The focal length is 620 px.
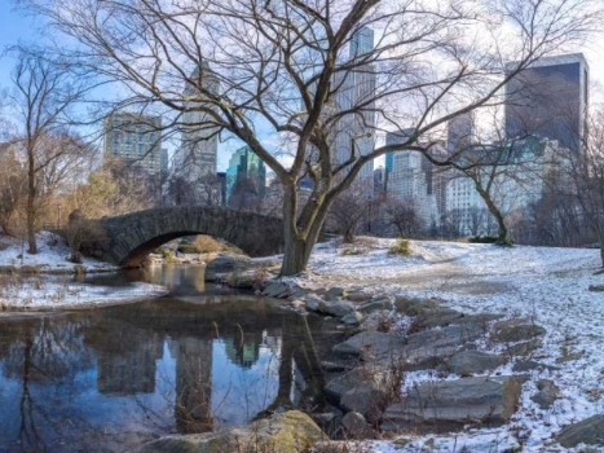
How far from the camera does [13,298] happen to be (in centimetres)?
1383

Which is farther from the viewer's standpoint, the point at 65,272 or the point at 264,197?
the point at 264,197

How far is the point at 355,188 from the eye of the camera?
36.9 meters

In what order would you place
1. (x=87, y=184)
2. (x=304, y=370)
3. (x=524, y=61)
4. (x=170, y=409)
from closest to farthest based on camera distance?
(x=170, y=409) → (x=304, y=370) → (x=524, y=61) → (x=87, y=184)

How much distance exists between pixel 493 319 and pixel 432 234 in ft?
174

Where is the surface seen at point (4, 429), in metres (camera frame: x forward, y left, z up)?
(5.45, 2.68, -1.82)

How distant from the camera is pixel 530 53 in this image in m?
15.5

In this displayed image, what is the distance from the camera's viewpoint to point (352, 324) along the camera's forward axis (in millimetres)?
11839

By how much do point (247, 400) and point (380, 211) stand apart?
1315 inches

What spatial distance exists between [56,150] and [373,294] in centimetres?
2228

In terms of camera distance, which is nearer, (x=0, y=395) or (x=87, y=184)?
(x=0, y=395)

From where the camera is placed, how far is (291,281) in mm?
18221

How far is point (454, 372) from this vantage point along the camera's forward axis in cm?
667

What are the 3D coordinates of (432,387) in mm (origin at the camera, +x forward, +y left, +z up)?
(5801, -1214, -1501)

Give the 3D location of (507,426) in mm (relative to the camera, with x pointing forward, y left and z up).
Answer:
(4792, -1572, -1531)

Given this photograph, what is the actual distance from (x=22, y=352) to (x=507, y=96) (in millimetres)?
13506

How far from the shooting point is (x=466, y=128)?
66.6ft

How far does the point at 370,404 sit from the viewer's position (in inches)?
234

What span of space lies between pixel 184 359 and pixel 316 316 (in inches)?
200

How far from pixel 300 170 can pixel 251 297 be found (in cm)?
400

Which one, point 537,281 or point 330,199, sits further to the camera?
point 330,199

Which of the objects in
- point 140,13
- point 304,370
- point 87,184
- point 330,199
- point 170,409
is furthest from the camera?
point 87,184

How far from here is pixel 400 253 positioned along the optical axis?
995 inches
